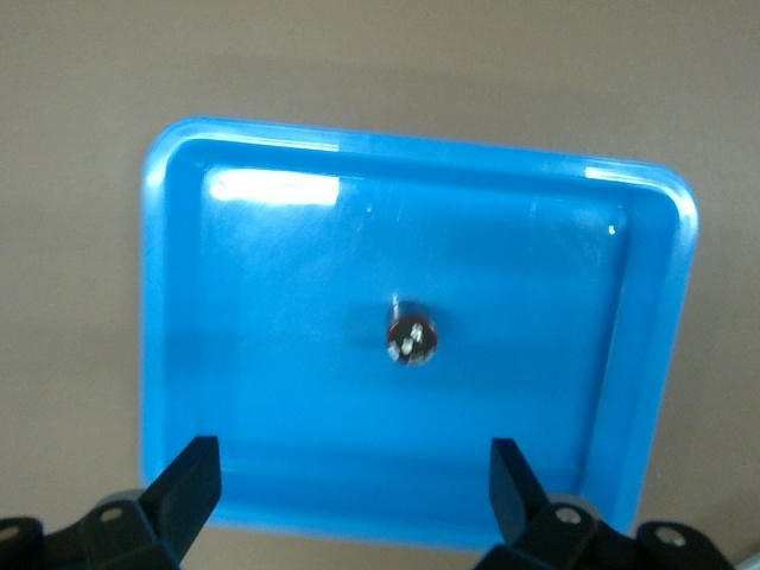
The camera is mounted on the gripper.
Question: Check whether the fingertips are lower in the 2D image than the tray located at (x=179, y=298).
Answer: yes

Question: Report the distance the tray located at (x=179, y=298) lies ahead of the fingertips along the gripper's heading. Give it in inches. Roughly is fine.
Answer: 6

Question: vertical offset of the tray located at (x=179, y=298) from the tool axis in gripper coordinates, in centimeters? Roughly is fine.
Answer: 4 up

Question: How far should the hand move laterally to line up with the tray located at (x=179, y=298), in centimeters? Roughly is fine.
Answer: 12 to the left

